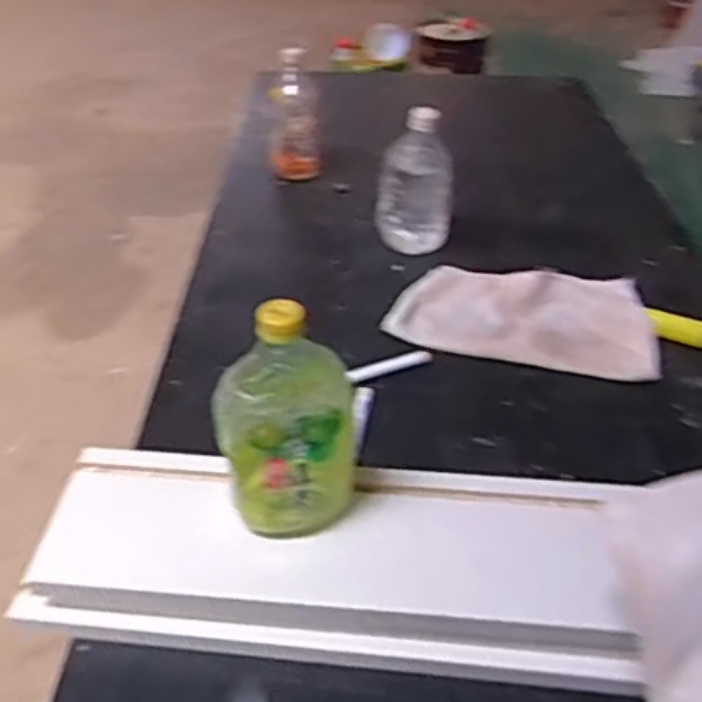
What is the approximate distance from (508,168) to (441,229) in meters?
0.348

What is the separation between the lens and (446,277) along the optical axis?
1012 millimetres

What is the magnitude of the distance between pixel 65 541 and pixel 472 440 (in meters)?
0.393

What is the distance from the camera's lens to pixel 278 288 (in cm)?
97.6

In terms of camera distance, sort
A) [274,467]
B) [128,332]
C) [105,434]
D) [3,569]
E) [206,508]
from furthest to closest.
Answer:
[128,332] > [105,434] > [3,569] > [206,508] > [274,467]

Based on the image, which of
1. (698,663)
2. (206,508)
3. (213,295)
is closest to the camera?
(698,663)

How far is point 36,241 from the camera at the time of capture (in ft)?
8.685

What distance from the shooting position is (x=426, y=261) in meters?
1.106

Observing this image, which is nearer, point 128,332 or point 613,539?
point 613,539

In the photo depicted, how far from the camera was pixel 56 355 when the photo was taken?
207.6 cm

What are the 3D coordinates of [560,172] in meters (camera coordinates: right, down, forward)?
(0.366, -0.315, 1.389)

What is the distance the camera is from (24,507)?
176.9 centimetres

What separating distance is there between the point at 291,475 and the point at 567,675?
0.784 feet

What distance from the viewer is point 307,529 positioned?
0.661 m

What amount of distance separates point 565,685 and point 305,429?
0.839 ft

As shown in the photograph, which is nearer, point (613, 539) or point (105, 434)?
point (613, 539)

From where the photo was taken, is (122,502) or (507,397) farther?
(507,397)

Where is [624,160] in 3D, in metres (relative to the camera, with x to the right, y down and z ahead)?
(0.503, -0.353, 1.465)

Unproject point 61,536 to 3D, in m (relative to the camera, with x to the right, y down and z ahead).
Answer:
(-0.228, 0.140, 0.662)

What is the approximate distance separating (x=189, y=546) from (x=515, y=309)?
49.9 cm

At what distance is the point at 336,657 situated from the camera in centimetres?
65.2

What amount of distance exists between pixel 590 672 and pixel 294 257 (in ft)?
1.970

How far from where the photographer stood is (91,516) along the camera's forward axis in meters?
0.671
